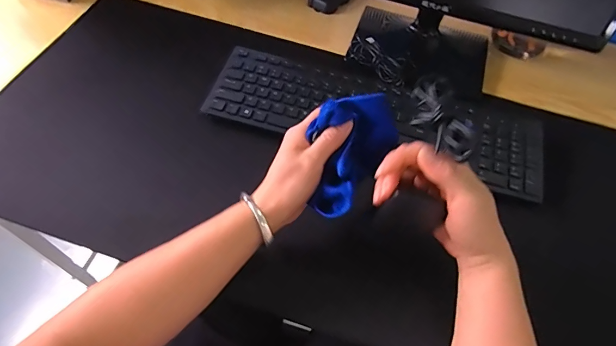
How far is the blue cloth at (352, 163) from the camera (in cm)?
37.3
